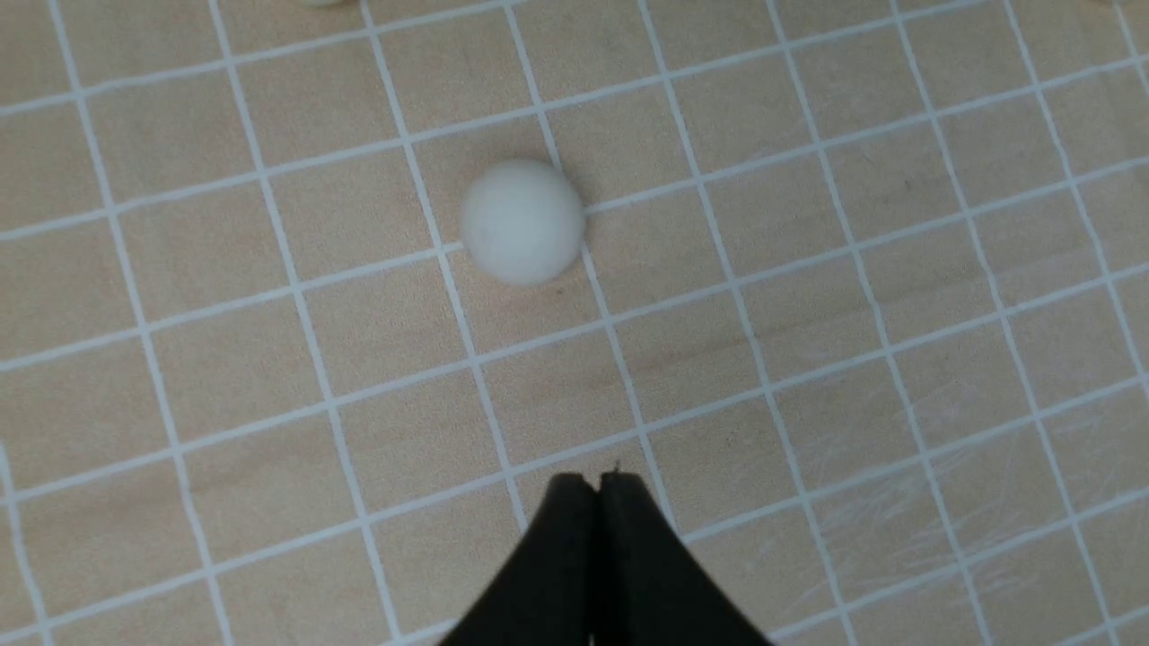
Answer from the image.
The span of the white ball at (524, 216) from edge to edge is 3.9 centimeters.
